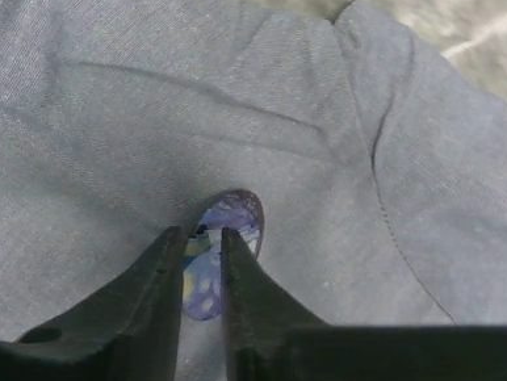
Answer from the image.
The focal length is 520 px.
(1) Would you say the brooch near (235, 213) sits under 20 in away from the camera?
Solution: Yes.
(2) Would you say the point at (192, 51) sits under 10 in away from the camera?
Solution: Yes.
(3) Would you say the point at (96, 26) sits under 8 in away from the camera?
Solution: Yes.
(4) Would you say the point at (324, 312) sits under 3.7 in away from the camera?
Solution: No.
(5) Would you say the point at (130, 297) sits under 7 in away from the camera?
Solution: Yes.
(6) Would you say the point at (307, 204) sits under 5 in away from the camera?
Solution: No.
